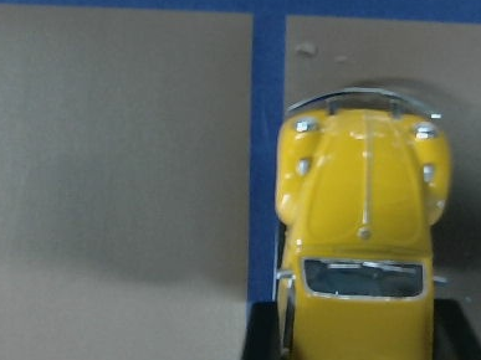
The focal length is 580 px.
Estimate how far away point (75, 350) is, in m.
0.183
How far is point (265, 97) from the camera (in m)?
0.176
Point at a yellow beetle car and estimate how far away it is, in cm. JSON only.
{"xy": [363, 155], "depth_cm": 15.1}
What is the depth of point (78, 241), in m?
0.179
